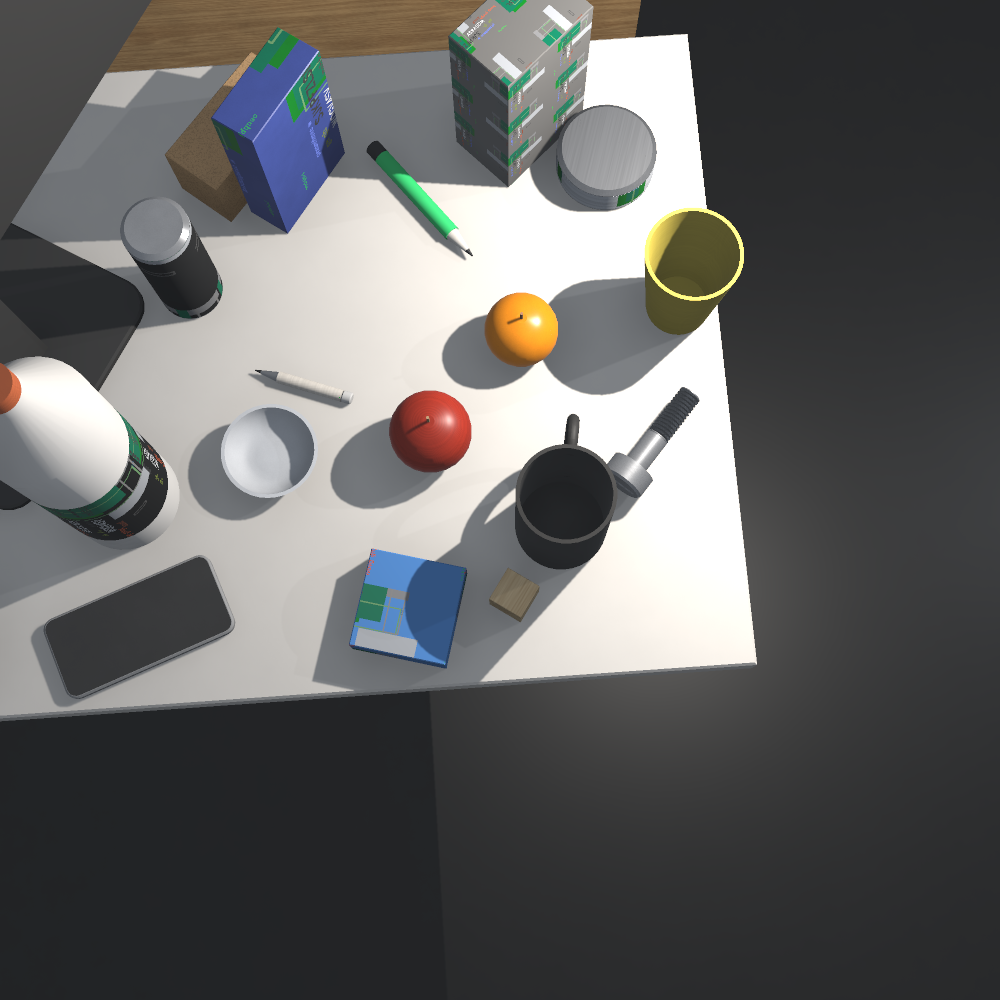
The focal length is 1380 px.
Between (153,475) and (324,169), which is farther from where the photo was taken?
(324,169)

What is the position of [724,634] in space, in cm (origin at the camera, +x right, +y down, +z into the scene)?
(18.1, 10.8, 111.3)

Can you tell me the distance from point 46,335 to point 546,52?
47.8 centimetres

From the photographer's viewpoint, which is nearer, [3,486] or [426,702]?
[3,486]

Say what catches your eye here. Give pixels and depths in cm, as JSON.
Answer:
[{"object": "box", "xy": [280, 130], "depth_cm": 106.1}, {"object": "pen", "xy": [309, 386], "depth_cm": 115.1}]

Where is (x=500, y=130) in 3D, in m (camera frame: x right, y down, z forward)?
(0.000, -0.297, 1.111)

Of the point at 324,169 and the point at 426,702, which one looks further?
the point at 426,702

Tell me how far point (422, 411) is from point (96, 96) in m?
0.43

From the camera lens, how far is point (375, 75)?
4.017 ft

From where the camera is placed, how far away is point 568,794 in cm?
193.4

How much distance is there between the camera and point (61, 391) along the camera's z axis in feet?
2.92

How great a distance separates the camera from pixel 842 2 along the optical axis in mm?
2203

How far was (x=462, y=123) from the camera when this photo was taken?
116.3 centimetres

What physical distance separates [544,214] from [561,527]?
277 millimetres

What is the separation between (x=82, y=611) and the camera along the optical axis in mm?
1112

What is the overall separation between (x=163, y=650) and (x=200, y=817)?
0.90 metres

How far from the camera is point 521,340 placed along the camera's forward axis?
1.11 meters

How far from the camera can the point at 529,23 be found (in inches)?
41.14
